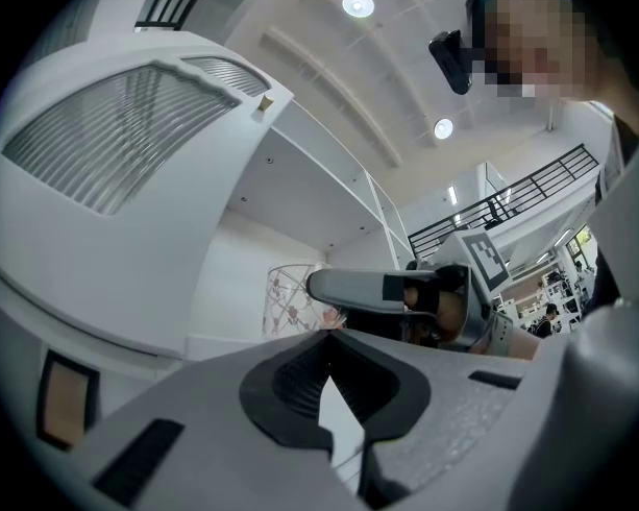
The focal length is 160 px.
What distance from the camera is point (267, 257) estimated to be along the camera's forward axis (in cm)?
41.4

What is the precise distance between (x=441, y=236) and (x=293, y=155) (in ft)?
14.789

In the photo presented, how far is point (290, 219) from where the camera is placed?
42.7 centimetres

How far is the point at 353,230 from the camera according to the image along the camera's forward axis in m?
0.481

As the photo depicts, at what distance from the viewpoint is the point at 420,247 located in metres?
3.836

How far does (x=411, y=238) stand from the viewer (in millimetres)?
4002

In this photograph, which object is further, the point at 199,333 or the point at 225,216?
the point at 225,216

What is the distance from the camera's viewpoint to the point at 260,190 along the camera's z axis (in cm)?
33.5

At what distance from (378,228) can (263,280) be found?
0.366 m

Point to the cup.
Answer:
(288, 300)

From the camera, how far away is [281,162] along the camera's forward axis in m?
0.279

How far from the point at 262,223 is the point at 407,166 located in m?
4.916

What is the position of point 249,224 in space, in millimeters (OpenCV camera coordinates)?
(-191, -83, 406)

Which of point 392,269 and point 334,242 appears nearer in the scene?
point 392,269

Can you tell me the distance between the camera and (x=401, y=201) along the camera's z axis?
14.228 ft

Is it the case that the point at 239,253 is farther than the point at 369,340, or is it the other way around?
the point at 239,253

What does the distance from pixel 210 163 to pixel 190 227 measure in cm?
6.6

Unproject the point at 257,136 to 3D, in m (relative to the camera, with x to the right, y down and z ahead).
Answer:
(-0.082, -0.156, 0.169)
